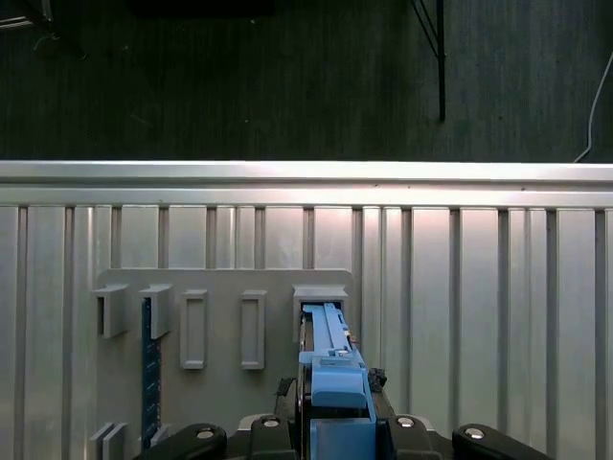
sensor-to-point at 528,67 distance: 1146mm.
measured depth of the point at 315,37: 1138mm.
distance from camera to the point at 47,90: 1139mm.
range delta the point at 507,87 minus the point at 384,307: 835mm.
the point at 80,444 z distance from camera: 307mm.
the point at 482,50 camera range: 1146mm.
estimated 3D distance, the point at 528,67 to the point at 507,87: 93mm.
